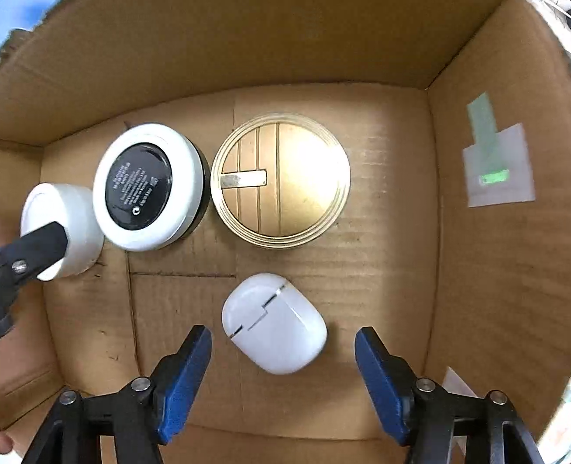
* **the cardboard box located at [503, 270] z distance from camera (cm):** 8.0
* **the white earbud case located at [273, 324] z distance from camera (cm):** 12.4
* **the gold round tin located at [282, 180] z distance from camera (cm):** 11.6
